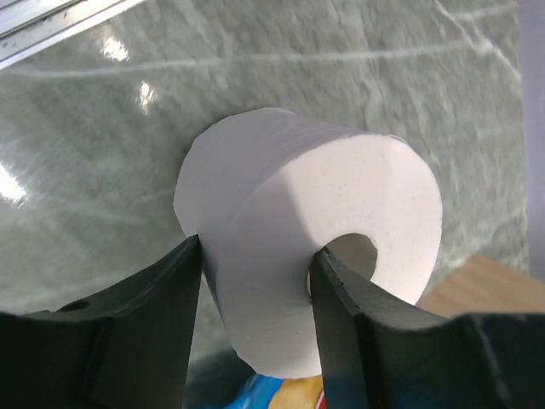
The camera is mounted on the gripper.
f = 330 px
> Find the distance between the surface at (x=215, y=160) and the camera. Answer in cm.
15.5
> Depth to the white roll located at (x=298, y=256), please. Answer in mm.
123
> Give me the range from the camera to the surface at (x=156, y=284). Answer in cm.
9.1
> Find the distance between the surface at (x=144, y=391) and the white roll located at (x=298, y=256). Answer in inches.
2.6
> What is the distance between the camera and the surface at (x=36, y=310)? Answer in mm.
207
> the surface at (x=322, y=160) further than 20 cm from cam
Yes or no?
No.
